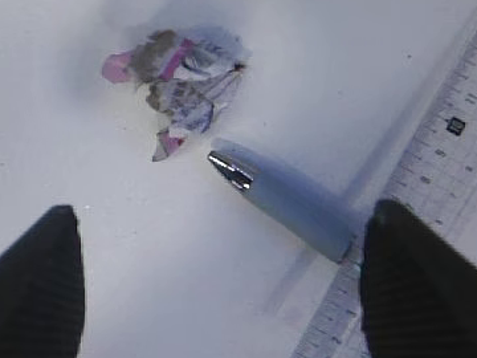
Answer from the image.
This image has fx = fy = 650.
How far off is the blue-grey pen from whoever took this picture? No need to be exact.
The depth is 21 centimetres.
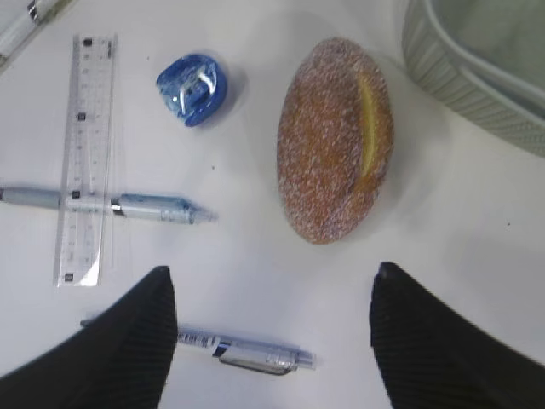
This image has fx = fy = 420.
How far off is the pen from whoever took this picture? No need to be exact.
The depth is 27 centimetres.
